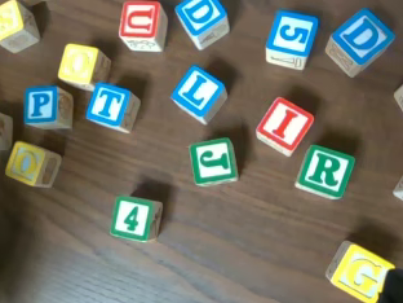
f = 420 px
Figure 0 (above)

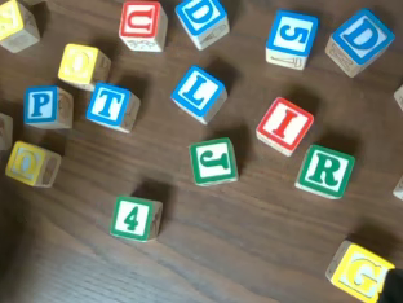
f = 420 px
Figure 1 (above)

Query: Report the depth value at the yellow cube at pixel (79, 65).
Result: 34.0cm
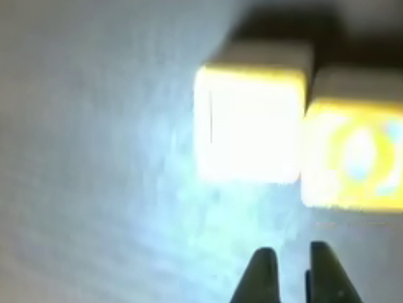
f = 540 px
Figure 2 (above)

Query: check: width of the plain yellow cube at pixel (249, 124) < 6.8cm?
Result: Yes
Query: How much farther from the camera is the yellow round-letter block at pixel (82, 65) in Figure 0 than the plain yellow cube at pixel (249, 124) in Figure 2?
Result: 19.5cm
